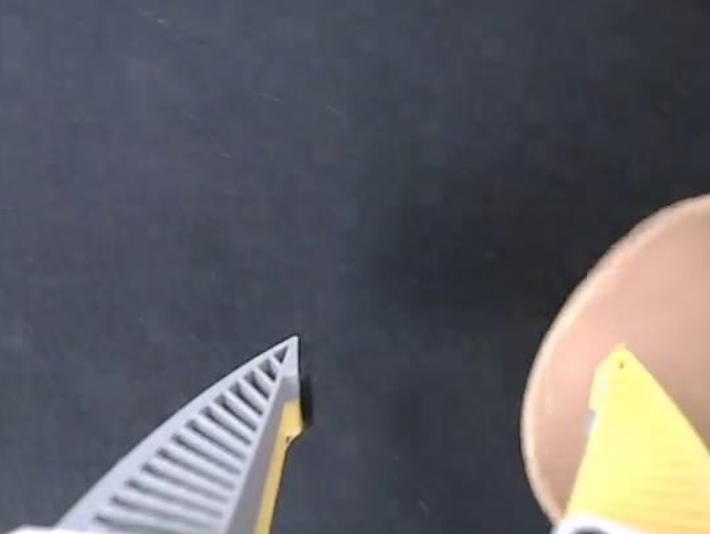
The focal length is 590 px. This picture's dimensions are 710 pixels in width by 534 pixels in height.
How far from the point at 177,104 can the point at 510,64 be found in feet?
0.314

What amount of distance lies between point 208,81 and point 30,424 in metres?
0.114

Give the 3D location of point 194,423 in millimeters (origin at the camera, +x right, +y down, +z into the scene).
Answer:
(-27, 27, 101)

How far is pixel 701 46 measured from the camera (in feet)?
0.530

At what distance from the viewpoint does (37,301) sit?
0.175 metres

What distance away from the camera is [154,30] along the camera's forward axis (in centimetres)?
17.2

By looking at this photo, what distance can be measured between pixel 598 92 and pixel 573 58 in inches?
0.46

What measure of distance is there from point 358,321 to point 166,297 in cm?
5.7

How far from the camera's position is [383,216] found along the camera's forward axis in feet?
0.552

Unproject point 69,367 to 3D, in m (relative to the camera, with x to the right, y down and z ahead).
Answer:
(-0.084, 0.029, 0.175)

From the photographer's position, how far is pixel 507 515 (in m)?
0.167

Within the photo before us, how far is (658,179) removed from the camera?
0.534 feet

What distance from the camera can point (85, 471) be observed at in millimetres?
175

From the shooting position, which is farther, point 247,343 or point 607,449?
point 247,343

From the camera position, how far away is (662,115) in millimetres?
162

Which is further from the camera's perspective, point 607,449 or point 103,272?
point 103,272

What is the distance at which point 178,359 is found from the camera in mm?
173

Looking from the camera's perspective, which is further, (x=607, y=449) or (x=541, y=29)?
(x=541, y=29)

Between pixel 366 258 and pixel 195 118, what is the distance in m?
0.064

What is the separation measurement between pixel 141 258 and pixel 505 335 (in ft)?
0.351

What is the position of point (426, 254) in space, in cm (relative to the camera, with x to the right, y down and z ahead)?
(2.0, -0.4, 16.7)
